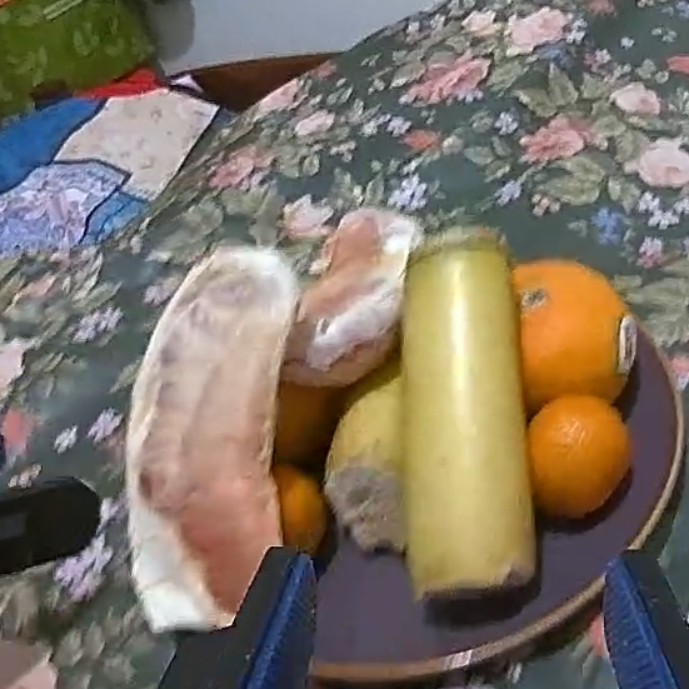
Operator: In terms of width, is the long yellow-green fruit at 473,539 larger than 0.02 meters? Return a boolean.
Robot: True
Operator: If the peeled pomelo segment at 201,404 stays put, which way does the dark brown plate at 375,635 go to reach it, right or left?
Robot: Left
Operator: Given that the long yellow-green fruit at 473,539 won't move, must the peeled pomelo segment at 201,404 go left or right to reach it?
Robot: Right
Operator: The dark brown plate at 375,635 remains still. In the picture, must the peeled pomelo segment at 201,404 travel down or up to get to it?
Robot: Down
